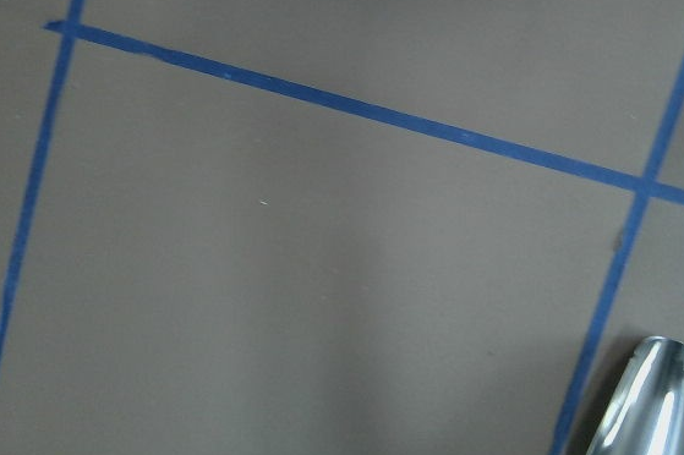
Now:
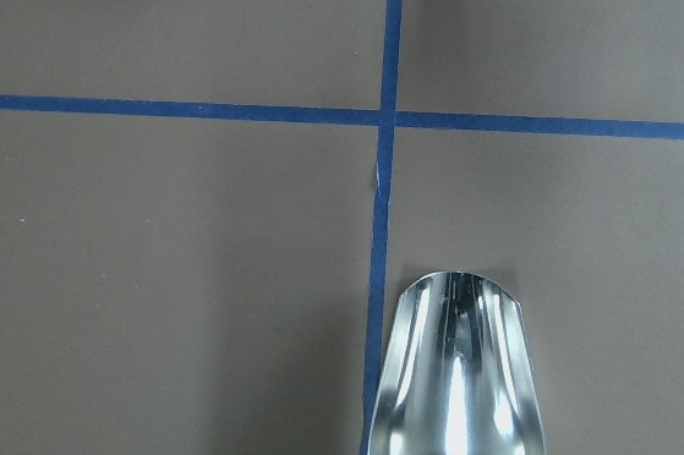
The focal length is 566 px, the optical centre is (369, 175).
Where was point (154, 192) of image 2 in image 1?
[402, 205]
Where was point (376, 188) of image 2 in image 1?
[617, 249]
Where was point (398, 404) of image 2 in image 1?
[605, 444]
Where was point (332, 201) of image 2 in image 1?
[572, 251]
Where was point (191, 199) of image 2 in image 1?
[436, 219]
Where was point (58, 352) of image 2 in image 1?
[278, 330]
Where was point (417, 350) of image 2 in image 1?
[632, 402]
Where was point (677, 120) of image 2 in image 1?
out of view
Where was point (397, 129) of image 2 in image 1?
[652, 198]
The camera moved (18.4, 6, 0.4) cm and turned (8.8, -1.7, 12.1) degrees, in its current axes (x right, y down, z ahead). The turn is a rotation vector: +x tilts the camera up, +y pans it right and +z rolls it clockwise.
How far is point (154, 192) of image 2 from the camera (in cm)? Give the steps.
Same point in image 1: (402, 205)
Lens distortion: small
With the camera's turn undone = (402, 205) rotated by (-8.8, 1.7, -12.1) degrees = (435, 283)
Parallax in x = 435 − 154 = 281 px
Pixels from centre = 435 − 369 = 66 px
Depth = (focal length × move right − pixels from centre × move ahead) / parallax = (566 × 18.4 − 66 × 0.4) / 281 = (10414.4 − 26.4) / 281 = 10388 / 281 = 37.0 cm
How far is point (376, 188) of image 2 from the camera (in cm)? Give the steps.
Same point in image 1: (617, 249)
Lens distortion: small
With the camera's turn undone = (617, 249) rotated by (-8.8, 1.7, -12.1) degrees = (664, 282)
Parallax in x = 664 − 376 = 288 px
Pixels from centre = 664 − 369 = 295 px
Depth = (focal length × move right − pixels from centre × move ahead) / parallax = (566 × 18.4 − 295 × 0.4) / 288 = (10414.4 − 118) / 288 = 10296.4 / 288 = 35.8 cm
